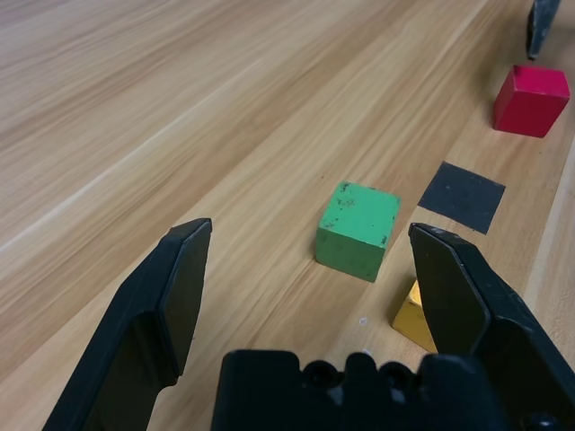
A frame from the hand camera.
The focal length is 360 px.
Input: Keeping the red block located at [532, 99] visible while masking the green block located at [356, 224], from which side of the image should a card slide in: right or left?
A) left B) right
Output: A)
Input: Sweeping the green block located at [356, 224] away from the red block located at [532, 99] means moving it which way in the image, right or left?
A) right B) left
Output: B)
Input: If a waterline drawn on the image rose steadily from its bottom edge, which of the yellow block located at [410, 323] or the red block located at [532, 99] would it reach last?
A) the red block B) the yellow block
Output: A)
